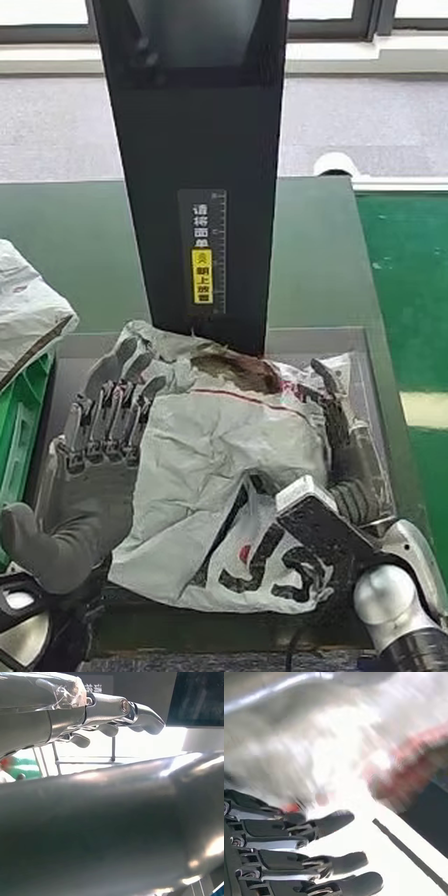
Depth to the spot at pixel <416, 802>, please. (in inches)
10.1

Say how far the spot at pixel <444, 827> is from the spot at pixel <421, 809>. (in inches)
1.0

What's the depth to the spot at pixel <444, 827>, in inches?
9.6

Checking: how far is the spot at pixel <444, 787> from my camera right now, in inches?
9.9

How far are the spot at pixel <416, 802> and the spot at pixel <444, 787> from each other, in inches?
1.2

